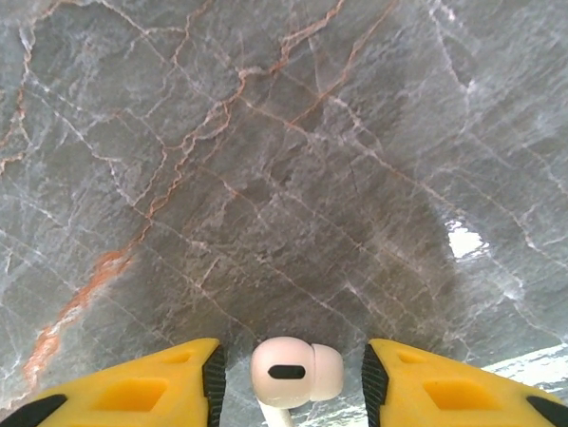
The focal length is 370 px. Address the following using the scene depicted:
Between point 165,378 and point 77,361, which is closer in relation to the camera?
point 165,378

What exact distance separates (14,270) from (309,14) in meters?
0.09

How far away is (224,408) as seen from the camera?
0.10 metres

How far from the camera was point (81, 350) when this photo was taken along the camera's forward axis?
9.9 centimetres

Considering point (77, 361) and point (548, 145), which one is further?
point (77, 361)

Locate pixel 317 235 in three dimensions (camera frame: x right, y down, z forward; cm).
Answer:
(0.7, 0.5, 8.2)

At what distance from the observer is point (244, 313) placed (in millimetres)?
90

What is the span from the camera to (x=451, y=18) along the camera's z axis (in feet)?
0.22

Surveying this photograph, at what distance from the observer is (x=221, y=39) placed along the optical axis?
71 mm

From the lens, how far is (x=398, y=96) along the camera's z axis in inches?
2.79

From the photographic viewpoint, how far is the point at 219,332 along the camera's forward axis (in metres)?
0.09

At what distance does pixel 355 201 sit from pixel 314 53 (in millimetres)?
30

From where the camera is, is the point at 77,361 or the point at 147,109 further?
the point at 77,361

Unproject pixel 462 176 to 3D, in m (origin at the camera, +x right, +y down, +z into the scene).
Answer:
(0.036, -0.008, 0.075)

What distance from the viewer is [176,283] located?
3.53 inches

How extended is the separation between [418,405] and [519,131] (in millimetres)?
54

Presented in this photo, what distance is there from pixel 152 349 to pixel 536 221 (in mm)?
96

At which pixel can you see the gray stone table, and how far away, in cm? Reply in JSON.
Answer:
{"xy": [271, 133], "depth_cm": 7.6}
